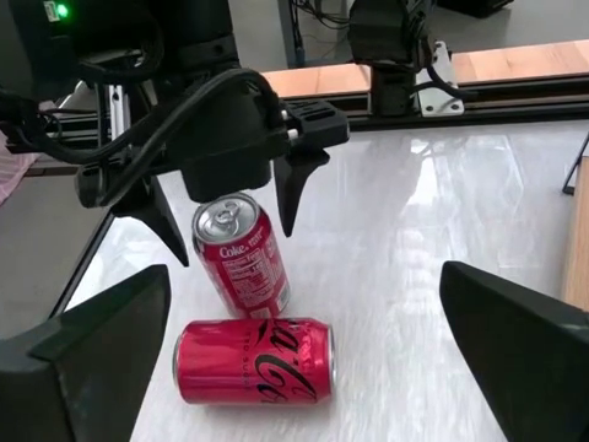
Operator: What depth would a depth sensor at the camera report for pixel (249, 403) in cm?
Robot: 30.5 cm
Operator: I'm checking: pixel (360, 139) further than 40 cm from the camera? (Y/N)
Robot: Y
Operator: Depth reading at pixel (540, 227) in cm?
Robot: 40.6 cm
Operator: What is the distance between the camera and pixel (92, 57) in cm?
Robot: 17.5 cm
